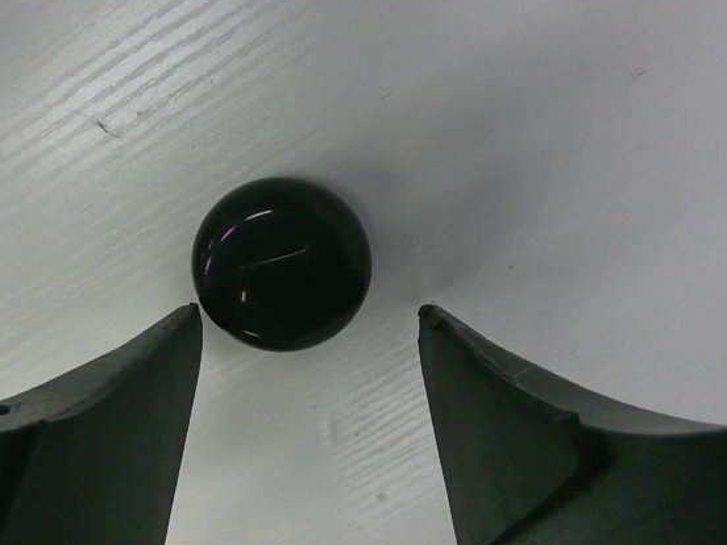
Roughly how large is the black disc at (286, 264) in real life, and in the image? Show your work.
Physical size ≈ 4.8 cm
Edge pixels: (192, 264), (370, 264)
Size in the image = 370 − 192 = 178 px
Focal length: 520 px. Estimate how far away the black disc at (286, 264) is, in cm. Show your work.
Distance = focal length × physical size ÷ size in the image = 520 × 4.8 ÷ 178 = 14.0 cm
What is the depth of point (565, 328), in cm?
15.9
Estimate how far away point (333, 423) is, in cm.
16.8
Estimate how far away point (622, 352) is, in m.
0.16
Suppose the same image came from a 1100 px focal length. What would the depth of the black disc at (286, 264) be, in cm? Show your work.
Distance = focal length × physical size ÷ size in the image = 1100 × 4.8 ÷ 178 = 29.7 cm
